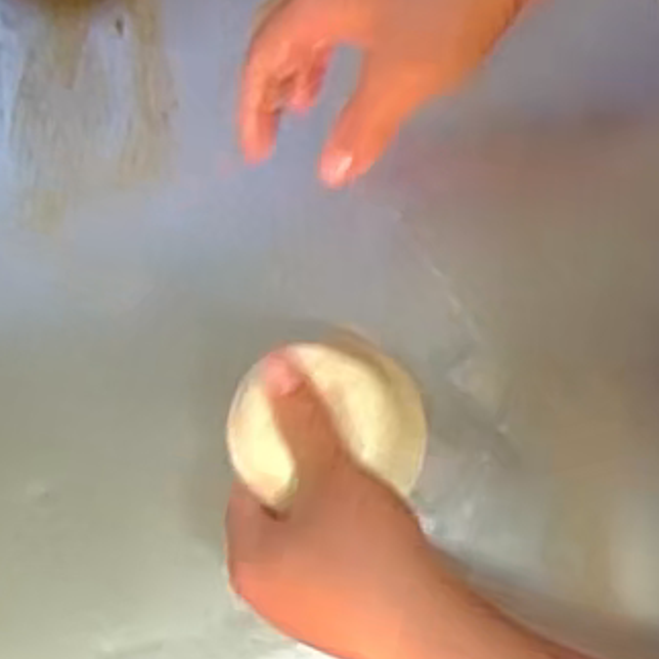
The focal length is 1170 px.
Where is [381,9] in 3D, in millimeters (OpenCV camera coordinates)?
(16, -101, 363)

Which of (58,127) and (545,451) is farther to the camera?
(545,451)

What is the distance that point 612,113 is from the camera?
2.086ft

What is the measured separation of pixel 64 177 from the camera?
552 millimetres

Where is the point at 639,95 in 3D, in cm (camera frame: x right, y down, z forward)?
(16.9, -12.8, 62.2)

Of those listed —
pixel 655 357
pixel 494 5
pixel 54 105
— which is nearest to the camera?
pixel 494 5

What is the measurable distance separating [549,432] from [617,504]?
0.060 metres

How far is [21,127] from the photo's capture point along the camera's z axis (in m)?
0.541

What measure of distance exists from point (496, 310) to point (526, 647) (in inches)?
14.64

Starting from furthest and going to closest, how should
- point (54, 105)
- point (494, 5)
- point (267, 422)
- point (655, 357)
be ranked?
point (655, 357), point (54, 105), point (267, 422), point (494, 5)

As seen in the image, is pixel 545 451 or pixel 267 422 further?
pixel 545 451

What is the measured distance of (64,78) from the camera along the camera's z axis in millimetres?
538

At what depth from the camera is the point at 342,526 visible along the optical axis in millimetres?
393

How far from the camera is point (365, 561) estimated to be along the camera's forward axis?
15.20 inches

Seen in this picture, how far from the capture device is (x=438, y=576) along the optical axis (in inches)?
15.19

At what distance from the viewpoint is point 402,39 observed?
0.368 m

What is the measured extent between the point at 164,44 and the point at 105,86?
3.4 cm

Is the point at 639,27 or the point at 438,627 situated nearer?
the point at 438,627

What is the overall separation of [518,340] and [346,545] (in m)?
0.359

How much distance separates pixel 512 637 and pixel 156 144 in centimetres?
29.2

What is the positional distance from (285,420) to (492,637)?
0.107 metres

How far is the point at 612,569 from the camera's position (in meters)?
0.675

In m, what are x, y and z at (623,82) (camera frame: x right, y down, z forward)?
(0.160, -0.134, 0.621)
